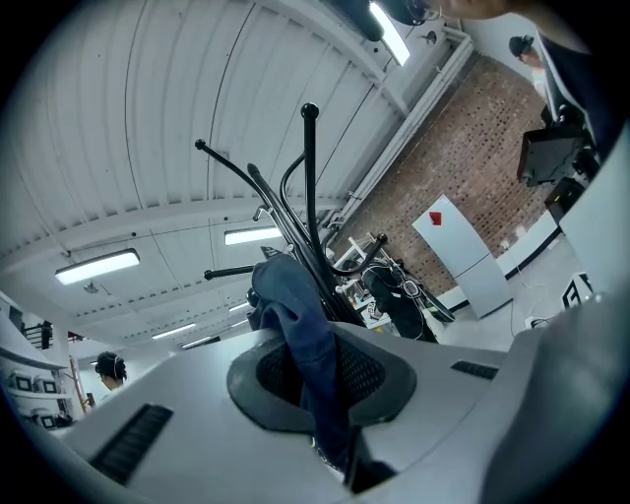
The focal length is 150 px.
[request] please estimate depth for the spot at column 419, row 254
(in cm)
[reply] approximately 219.4 centimeters
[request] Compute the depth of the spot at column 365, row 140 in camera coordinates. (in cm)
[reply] approximately 195.9 centimeters
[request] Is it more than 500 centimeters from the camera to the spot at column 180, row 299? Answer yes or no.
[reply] no
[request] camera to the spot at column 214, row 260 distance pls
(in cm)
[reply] approximately 228.9 centimeters
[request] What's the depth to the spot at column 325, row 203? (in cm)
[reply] approximately 258.5 centimeters
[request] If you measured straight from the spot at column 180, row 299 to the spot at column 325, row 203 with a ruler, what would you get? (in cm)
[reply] approximately 336.4 centimeters
